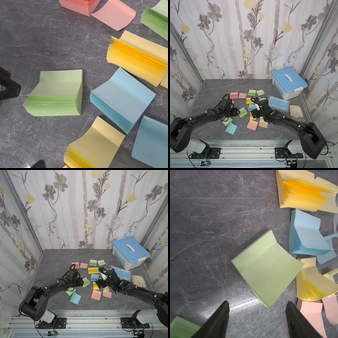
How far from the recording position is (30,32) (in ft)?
1.124

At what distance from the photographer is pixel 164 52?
234 mm

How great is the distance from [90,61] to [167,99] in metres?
0.161

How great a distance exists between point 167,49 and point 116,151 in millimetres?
201

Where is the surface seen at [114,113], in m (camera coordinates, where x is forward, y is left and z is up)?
(0.183, -0.044, -0.040)

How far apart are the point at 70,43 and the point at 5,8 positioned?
21.2 cm

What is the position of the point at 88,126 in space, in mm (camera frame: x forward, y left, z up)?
(223, -8, -67)

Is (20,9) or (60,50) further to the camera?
(20,9)

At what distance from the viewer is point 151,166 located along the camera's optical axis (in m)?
0.172

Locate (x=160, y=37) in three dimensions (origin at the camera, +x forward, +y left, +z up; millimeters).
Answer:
(259, -161, 92)

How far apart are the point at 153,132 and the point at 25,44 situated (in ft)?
1.025

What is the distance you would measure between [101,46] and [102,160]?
206 mm

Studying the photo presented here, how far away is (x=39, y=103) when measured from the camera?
222 millimetres

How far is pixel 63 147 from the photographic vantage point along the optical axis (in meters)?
0.219

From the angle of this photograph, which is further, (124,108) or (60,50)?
(60,50)

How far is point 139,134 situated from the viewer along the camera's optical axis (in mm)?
192

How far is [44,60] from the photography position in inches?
11.84

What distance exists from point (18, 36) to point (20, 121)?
18.9 centimetres

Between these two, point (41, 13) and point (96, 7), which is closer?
point (96, 7)

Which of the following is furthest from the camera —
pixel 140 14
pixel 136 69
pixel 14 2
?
pixel 14 2

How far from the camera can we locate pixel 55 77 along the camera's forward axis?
0.267 metres

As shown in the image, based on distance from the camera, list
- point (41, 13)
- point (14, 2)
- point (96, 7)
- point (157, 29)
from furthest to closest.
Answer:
point (14, 2) > point (41, 13) > point (96, 7) > point (157, 29)

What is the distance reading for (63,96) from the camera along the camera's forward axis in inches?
8.75
